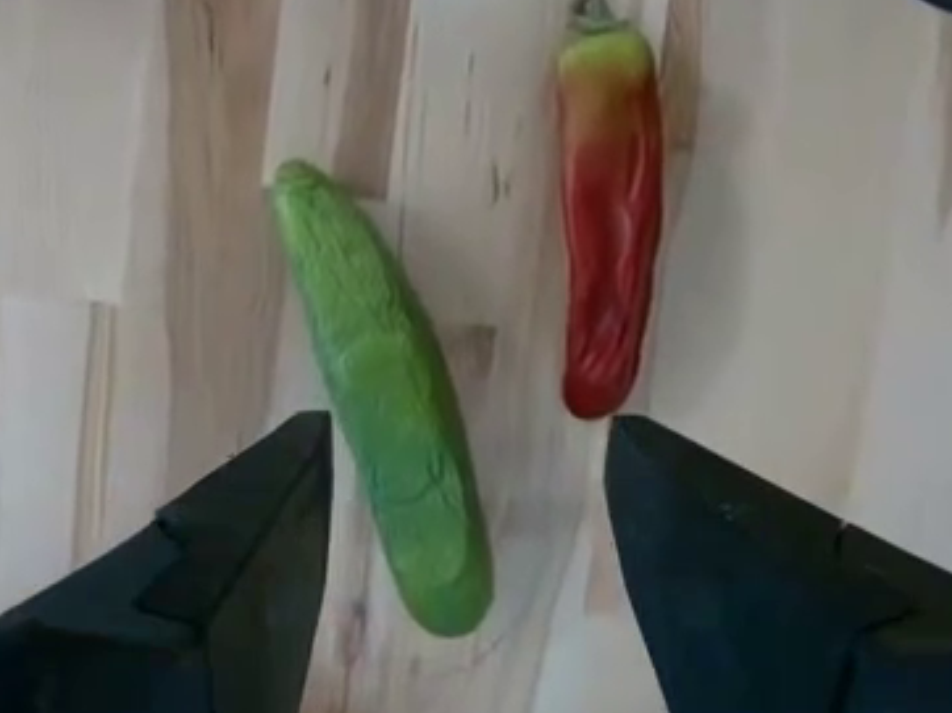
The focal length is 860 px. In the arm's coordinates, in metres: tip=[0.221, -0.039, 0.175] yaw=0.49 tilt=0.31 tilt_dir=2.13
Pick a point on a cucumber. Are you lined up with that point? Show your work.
Cucumber: pixel (382, 390)
Spot straight below the gripper: (452, 339)
Offset right in the picture ~ -0.022 m
Offset up in the picture ~ -0.014 m
Picture right, in the arm's axes = (cos(yaw), sin(yaw)) = (cos(0.49), sin(0.49)) = (0.882, 0.471)
Picture up, in the arm's axes = (-sin(yaw), cos(yaw)) = (-0.471, 0.882)
Move = offset right * picture right + offset up * picture up = -0.022 * (0.882, 0.471) + (-0.014) * (-0.471, 0.882) = (-0.013, -0.023) m
New position = tip + move = (0.221, -0.039) + (-0.013, -0.023) = (0.208, -0.062) m
Length of the move = sqrt((-0.013)**2 + (-0.023)**2) = 0.026 m
Lined up (within 0.02 m)? 0.026 >= 0.02, so no
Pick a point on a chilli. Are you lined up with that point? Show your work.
Chilli: pixel (606, 201)
Spot straight below the gripper: (452, 339)
Offset right in the picture ~ 0.048 m
Offset up in the picture ~ 0.045 m
Picture right, in the arm's axes = (cos(yaw), sin(yaw)) = (cos(0.49), sin(0.49)) = (0.882, 0.471)
Picture up, in the arm's axes = (-sin(yaw), cos(yaw)) = (-0.471, 0.882)
Move = offset right * picture right + offset up * picture up = 0.048 * (0.882, 0.471) + 0.045 * (-0.471, 0.882) = (0.021, 0.062) m
New position = tip + move = (0.221, -0.039) + (0.021, 0.062) = (0.242, 0.023) m
Length of the move = sqrt(0.021**2 + 0.062**2) = 0.065 m
Lined up (within 0.02 m)? 0.065 >= 0.02, so no
